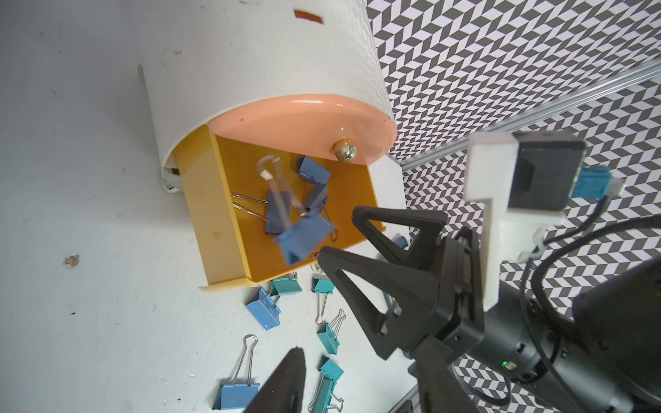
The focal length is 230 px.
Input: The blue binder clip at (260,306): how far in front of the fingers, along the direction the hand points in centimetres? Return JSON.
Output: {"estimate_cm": 18.4}
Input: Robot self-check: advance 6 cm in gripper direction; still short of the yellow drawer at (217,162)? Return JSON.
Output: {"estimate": true}
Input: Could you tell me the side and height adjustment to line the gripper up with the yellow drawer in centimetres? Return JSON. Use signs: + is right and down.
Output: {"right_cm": -9.5, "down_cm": -4.8}
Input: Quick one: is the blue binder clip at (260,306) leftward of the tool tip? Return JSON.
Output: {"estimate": true}
